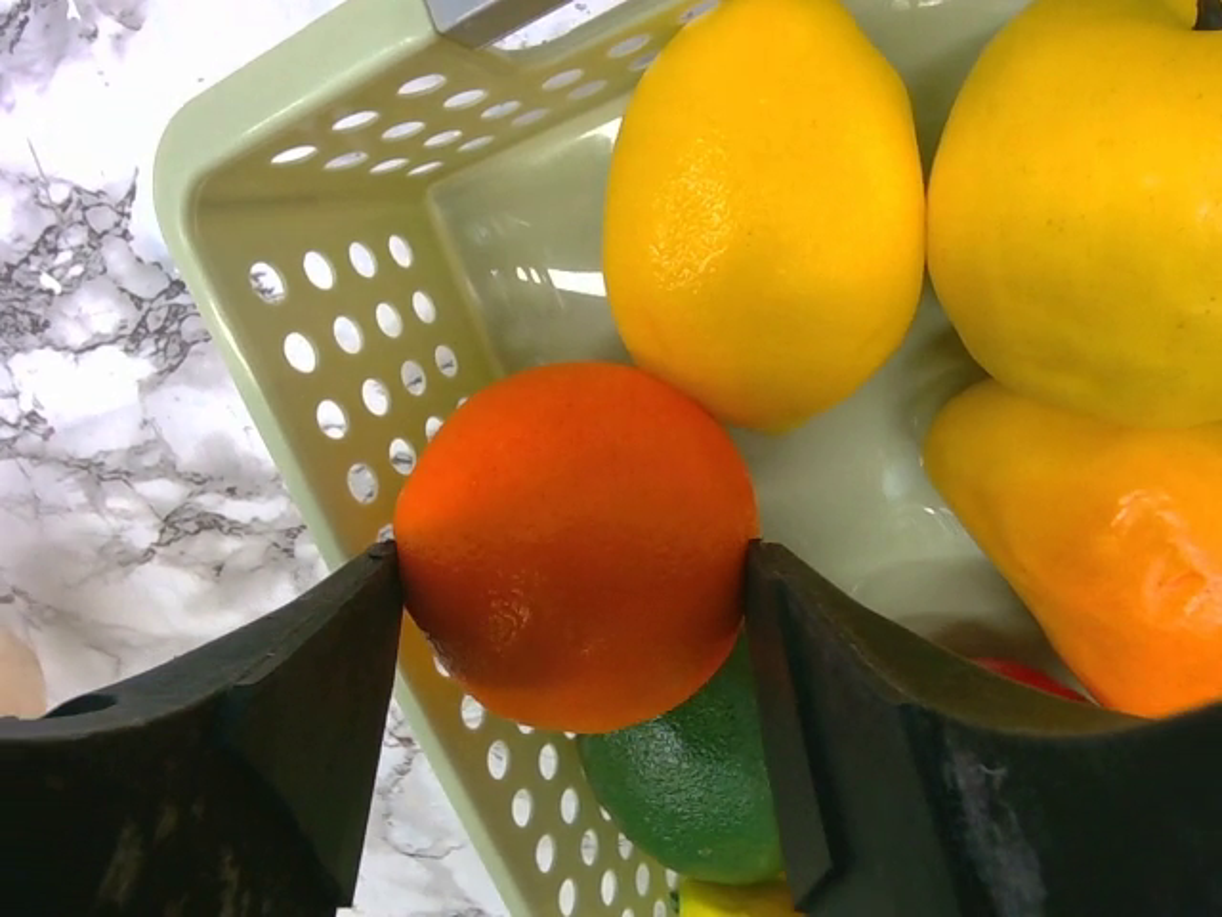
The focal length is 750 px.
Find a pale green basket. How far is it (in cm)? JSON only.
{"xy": [379, 199], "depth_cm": 17.9}
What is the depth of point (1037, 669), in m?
0.201
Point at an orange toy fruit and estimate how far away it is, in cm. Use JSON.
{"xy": [579, 520], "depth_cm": 12.5}
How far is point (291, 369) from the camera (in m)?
0.148
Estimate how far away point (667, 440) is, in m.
0.134
